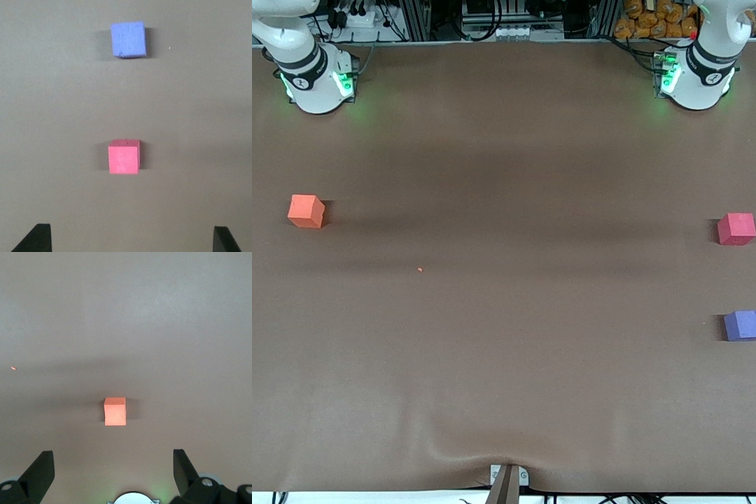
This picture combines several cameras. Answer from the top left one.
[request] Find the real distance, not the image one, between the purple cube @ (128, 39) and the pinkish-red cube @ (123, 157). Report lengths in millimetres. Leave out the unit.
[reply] 228
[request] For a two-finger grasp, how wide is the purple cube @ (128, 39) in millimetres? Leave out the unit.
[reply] 63
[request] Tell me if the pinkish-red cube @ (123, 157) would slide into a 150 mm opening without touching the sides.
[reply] yes
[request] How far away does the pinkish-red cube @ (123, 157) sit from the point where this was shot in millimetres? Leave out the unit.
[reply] 561
